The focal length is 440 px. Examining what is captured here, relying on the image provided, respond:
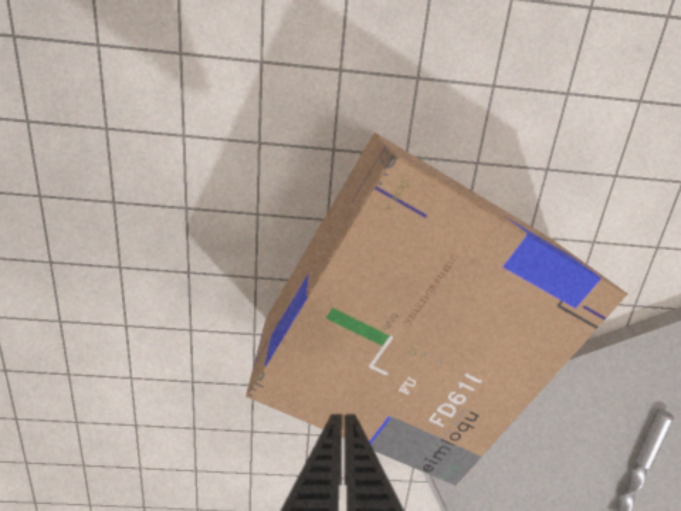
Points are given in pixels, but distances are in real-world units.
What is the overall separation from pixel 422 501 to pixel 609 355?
16.6cm

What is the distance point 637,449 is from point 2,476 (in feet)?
1.435

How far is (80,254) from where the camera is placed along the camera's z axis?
24.3 cm

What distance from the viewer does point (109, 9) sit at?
199 millimetres

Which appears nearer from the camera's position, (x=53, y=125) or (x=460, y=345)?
(x=460, y=345)

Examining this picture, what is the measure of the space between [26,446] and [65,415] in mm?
41

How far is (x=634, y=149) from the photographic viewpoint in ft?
0.751

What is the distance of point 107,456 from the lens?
297 millimetres

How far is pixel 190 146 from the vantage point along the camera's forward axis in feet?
0.730

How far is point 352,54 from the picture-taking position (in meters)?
0.209

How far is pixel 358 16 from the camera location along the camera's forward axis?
20.3 centimetres

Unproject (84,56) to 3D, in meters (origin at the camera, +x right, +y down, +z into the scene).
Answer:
(-0.120, -0.093, 0.206)

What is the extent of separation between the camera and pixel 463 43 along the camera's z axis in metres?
0.208

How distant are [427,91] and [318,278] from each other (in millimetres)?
111

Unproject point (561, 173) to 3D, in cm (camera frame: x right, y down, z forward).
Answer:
(11.7, -4.3, 23.3)

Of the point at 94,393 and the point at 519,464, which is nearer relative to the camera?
the point at 94,393

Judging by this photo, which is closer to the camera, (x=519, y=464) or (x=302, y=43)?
(x=302, y=43)
